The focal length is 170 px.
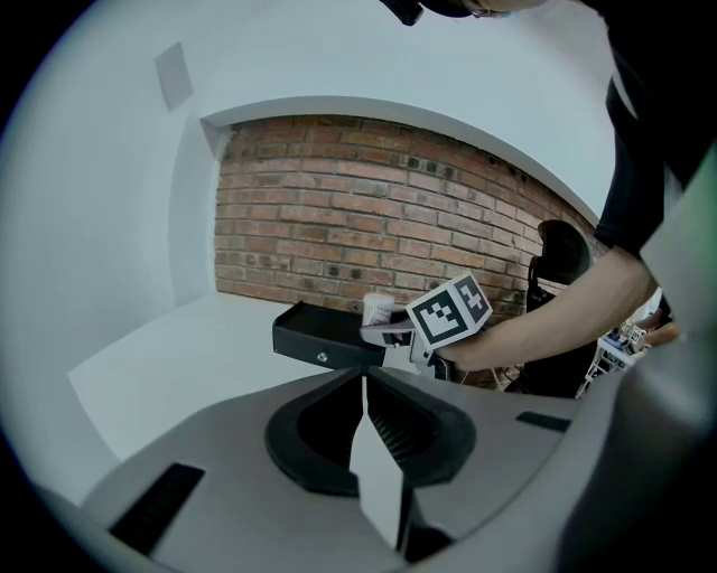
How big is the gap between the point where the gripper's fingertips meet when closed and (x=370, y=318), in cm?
18.6

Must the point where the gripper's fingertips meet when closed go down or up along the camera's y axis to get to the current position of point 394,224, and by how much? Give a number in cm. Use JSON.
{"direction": "up", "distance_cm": 25.3}

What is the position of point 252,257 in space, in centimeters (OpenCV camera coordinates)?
(-39.9, -9.7, 56.4)

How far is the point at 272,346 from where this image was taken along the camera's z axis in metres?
0.37

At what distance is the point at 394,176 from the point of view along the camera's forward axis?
50.4 centimetres

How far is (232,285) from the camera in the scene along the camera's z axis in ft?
1.93

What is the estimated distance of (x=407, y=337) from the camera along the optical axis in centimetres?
22.6

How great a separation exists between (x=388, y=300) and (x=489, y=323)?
2.112ft

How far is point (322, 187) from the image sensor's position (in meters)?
0.51

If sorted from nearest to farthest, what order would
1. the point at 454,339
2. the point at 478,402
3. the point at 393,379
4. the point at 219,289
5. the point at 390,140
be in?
the point at 478,402
the point at 393,379
the point at 454,339
the point at 390,140
the point at 219,289

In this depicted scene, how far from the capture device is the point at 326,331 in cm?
35.7

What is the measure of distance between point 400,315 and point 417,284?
0.31m

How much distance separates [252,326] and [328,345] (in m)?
0.27

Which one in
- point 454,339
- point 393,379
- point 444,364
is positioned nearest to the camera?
point 393,379

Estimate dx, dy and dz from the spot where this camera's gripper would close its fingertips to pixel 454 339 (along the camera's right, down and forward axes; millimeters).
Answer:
(96, 9, 59)

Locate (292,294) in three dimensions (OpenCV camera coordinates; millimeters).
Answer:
(-248, 41, 599)

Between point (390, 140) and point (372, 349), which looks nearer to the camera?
point (372, 349)

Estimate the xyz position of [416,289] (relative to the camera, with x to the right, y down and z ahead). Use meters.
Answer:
(0.204, 0.020, 0.598)

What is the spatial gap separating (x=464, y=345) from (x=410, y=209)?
47.3cm

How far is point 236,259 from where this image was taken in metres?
0.56

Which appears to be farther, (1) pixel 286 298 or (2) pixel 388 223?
(1) pixel 286 298

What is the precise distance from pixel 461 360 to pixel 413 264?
0.42 m

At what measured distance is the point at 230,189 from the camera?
19.64 inches

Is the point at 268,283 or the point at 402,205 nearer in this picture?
the point at 402,205

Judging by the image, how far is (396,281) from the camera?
1.935 feet

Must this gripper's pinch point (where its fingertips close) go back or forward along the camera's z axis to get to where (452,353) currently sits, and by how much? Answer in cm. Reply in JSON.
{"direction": "forward", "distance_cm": 9.1}

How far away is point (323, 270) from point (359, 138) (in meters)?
0.48
